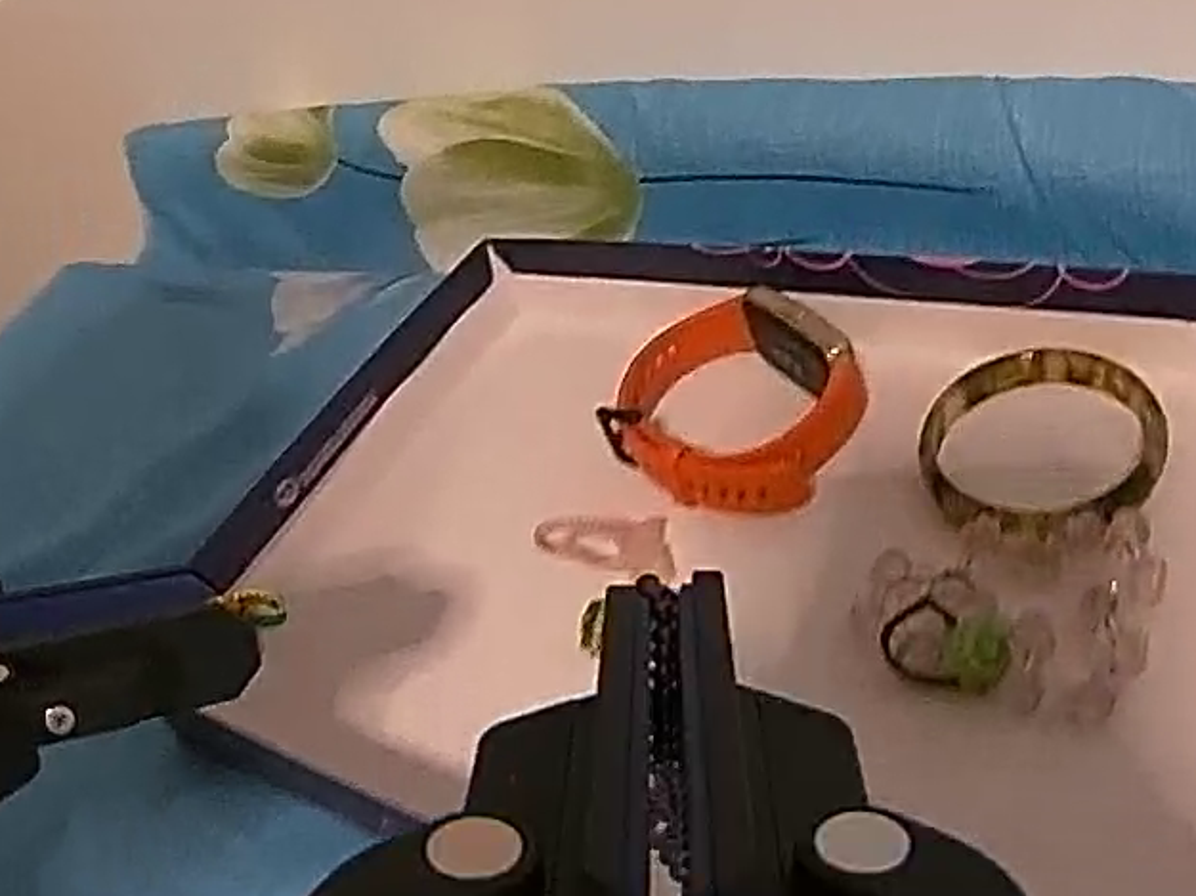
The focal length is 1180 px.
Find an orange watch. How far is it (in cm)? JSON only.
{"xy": [765, 478], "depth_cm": 28.1}
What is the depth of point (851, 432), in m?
0.300
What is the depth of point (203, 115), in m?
0.575
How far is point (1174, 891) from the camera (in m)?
0.182
